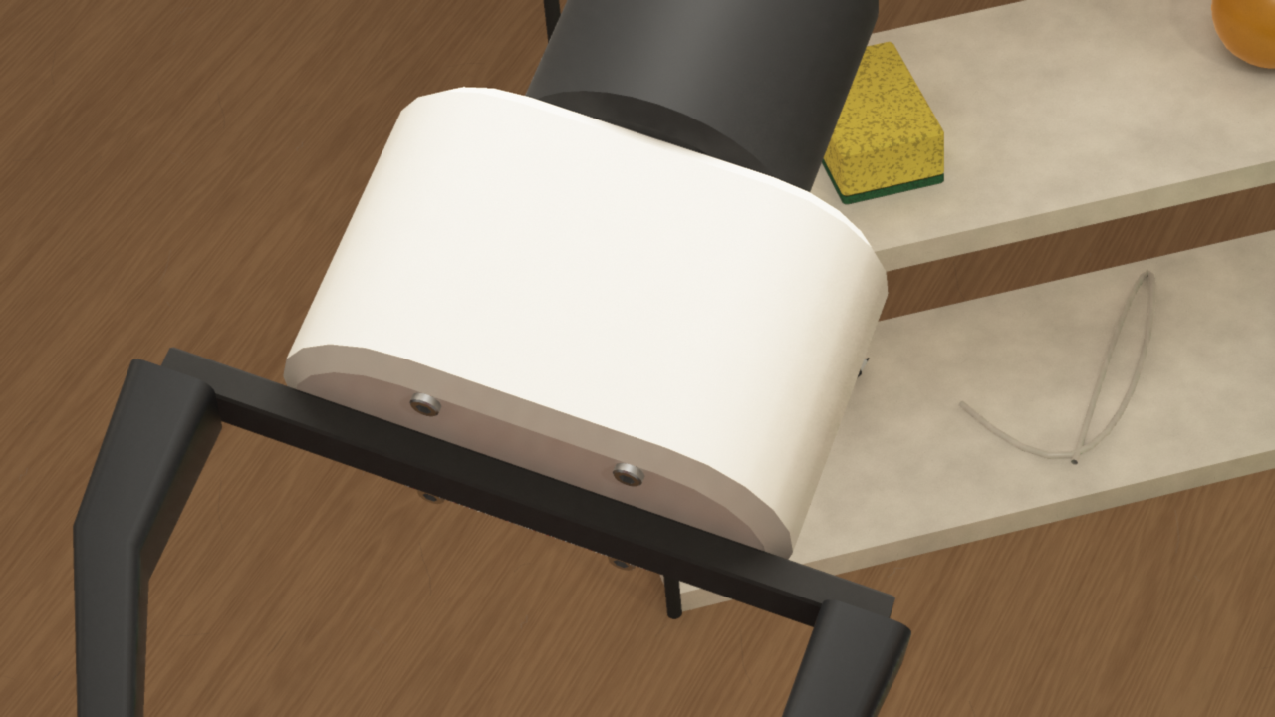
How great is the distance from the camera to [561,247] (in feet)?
1.60

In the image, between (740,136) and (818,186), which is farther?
(818,186)

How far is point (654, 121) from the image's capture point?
49.8 centimetres

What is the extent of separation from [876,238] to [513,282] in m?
1.33

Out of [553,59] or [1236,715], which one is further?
[1236,715]

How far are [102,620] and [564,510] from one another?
74mm

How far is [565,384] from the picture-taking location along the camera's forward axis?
47.7cm

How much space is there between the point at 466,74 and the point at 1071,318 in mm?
555

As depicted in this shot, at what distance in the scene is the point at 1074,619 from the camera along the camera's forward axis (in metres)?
1.92

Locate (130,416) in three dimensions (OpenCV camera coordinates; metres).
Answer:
(-0.081, 0.009, 0.487)

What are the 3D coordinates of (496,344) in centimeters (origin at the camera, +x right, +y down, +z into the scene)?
(-2.2, -0.2, 48.0)

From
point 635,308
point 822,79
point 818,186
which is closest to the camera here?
point 635,308

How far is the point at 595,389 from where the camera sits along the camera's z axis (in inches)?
18.77

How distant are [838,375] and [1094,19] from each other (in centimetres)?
149.1

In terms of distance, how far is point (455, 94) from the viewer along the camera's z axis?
0.50 metres

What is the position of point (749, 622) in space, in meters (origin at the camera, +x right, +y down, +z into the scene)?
(0.071, 0.168, 1.936)

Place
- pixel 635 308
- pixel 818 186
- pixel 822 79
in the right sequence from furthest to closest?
1. pixel 818 186
2. pixel 822 79
3. pixel 635 308

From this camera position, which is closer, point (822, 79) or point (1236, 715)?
point (822, 79)

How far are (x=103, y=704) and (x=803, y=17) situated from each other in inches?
6.36

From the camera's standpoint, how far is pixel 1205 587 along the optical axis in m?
1.93

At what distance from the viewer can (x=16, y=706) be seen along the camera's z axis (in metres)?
1.93

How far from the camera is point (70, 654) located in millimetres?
1958

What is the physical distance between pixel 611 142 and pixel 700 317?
35mm
